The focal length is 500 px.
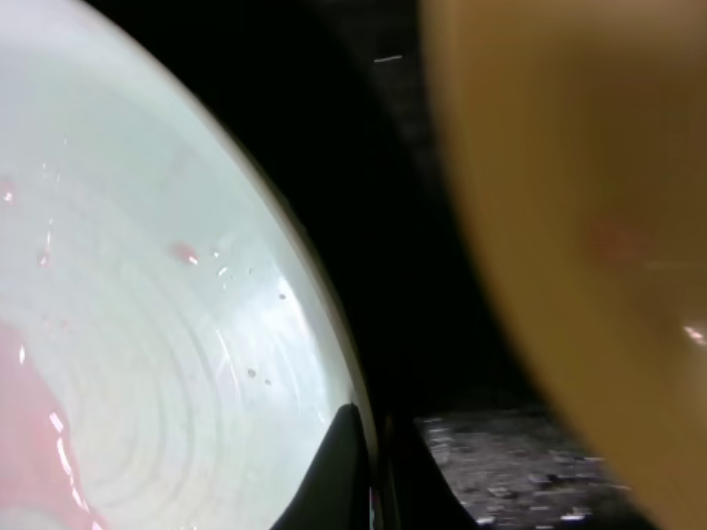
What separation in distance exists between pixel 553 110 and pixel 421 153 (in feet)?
0.07

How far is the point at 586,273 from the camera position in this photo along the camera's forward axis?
83 mm

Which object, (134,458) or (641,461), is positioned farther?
(134,458)

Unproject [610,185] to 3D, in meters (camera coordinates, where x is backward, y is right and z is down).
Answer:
(-0.078, 0.041, -0.013)

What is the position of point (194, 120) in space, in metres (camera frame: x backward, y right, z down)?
(-0.093, -0.030, -0.027)

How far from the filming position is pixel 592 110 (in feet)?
0.25

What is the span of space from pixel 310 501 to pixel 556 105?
0.07 m

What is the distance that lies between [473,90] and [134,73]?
62 millimetres

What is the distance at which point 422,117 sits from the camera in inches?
3.35

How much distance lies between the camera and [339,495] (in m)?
0.06

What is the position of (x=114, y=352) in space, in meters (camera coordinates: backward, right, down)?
(-0.111, -0.053, 0.019)

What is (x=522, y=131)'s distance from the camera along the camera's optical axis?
78mm

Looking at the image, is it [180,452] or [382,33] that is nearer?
[382,33]

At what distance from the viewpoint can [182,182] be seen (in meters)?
0.10

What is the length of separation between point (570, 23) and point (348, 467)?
0.07m

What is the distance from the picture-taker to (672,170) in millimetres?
75

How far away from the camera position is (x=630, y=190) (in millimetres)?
78

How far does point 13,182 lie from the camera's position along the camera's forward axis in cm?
10.5

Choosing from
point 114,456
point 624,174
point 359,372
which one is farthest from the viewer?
point 114,456

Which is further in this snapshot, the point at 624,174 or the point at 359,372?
the point at 359,372

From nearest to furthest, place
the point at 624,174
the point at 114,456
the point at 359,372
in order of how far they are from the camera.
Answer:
the point at 624,174 → the point at 359,372 → the point at 114,456

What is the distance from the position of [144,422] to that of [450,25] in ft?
0.34

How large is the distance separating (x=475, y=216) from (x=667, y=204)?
0.096 ft
